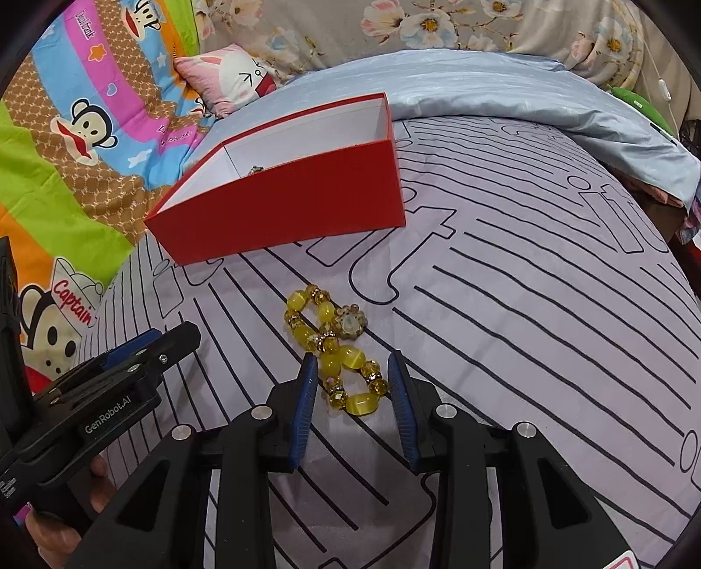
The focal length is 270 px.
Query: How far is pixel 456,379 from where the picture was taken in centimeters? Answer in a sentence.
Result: From the lens, pixel 456,379 is about 11cm away.
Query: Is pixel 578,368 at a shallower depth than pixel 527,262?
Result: yes
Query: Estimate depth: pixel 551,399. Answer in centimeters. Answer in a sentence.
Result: The depth of pixel 551,399 is 9cm.
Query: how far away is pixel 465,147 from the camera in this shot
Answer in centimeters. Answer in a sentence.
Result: Pixel 465,147 lies at roughly 24cm from the camera.
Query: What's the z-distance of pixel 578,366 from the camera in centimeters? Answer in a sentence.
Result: The camera sees pixel 578,366 at a depth of 10cm.
